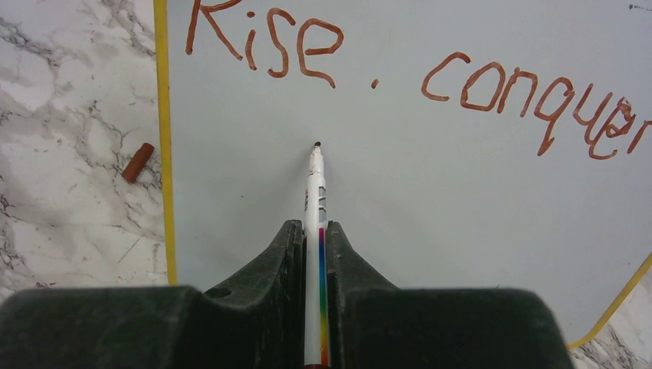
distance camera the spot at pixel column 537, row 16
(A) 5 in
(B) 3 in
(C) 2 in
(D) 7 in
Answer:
D
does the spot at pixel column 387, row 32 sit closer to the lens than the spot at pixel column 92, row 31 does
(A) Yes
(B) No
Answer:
A
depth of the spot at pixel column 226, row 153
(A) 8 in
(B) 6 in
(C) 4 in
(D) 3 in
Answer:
A
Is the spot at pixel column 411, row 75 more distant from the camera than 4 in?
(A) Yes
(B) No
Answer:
A
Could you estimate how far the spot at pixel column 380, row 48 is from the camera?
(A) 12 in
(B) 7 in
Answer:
B
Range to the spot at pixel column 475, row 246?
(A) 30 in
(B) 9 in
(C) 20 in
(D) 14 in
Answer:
B
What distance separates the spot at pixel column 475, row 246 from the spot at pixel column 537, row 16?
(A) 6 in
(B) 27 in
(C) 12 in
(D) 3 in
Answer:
A
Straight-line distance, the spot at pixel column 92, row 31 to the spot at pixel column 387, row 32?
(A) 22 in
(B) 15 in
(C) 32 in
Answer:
B
